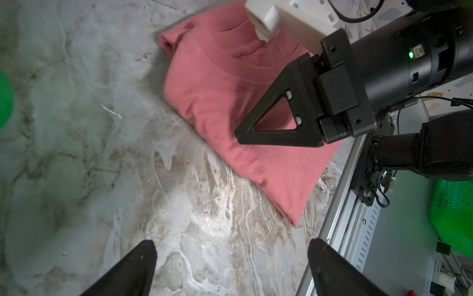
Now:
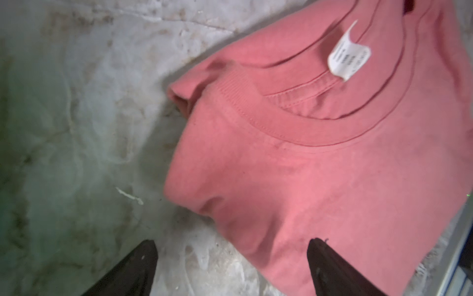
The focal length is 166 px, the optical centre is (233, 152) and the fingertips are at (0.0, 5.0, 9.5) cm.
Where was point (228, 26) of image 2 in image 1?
[178, 7]
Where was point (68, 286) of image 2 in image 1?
[65, 170]
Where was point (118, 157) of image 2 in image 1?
[102, 84]
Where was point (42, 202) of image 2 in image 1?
[44, 107]
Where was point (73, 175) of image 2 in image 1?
[68, 91]
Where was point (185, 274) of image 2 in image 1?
[154, 171]
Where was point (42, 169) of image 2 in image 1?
[44, 84]
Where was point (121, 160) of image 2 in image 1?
[104, 86]
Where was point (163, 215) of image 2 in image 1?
[137, 128]
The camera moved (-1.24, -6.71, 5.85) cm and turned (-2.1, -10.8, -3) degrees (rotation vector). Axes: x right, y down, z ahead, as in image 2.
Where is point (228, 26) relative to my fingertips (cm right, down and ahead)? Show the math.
In image 1: (178, 7)
Lens distortion: small, but non-square pixels can throw off triangulation
Estimated depth ≈ 11.4 cm
Right of the camera ≈ -0.4 cm
Down from the camera ≈ -8.2 cm
Offset = (right, down, depth) − fingertips = (-0.4, -8.2, 11.4) − (0.0, 5.0, 9.5) = (-0.4, -13.2, 1.9) cm
Is that point where the fingertips would close? no
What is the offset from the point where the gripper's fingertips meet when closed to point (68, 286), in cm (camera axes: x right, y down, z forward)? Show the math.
In image 1: (65, 170)
Lens distortion: small
Corrected for the turn = (65, 170) rotated by (2.1, 10.8, 3) degrees = (119, 155)
Shift in y = 155 − 286 = -131 px
Pixels from centre = 155 − 152 = 3 px
Depth = (focal length × move down − pixels from centre × move ahead) / shift = (166 × (-6.71) − 3 × 5.85) / (-131) = (-1113.86 − 17.55) / (-131) = -1131.41 / (-131) = 8.6 cm
Right of the camera ≈ -8.7 cm
Down from the camera ≈ 6.5 cm
Offset = (right, down, depth) − fingertips = (-8.7, 6.5, 8.6) − (0.0, 5.0, 9.5) = (-8.7, 1.5, -0.9) cm
Is that point where the fingertips would close? no
